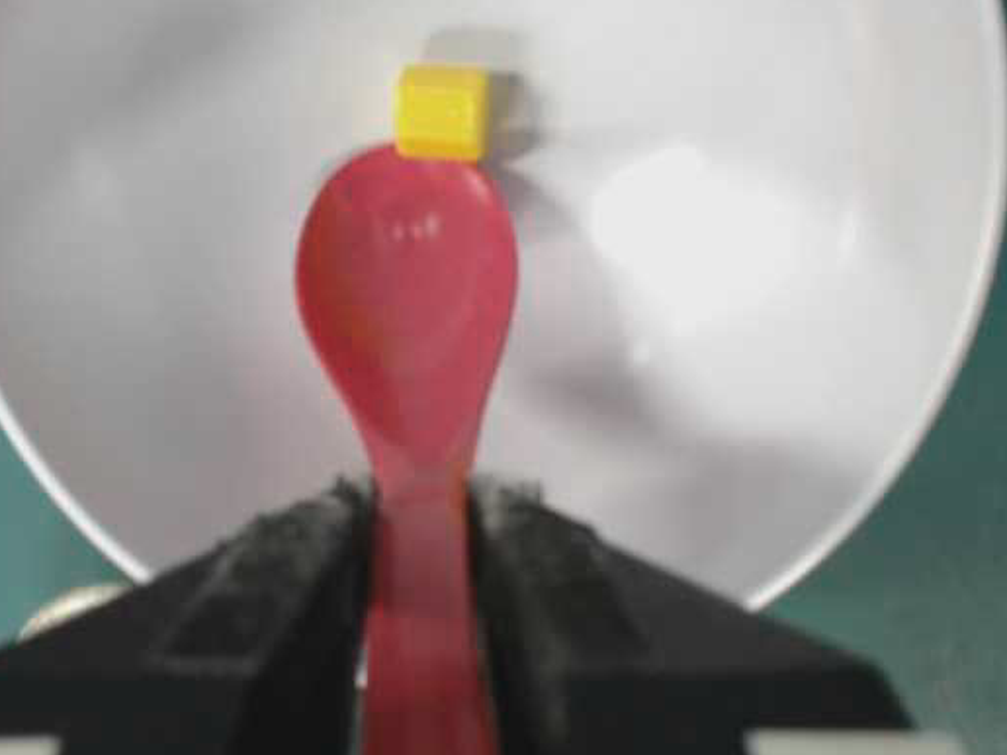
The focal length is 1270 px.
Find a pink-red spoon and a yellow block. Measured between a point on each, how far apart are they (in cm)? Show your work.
Pink-red spoon: at (407, 313), depth ~ 17.8 cm
Yellow block: at (440, 110), depth ~ 19.6 cm
Difference in the image plane ~ 3.3 cm
Depth difference = 19.6 - 17.8 = 1.8 cm
Total distance = sqrt(difference in the image plane**2 + depth difference**2) = sqrt(3.3**2 + 1.8**2) = 3.8 cm
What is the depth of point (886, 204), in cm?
17.5
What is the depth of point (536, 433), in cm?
21.1
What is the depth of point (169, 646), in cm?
9.1
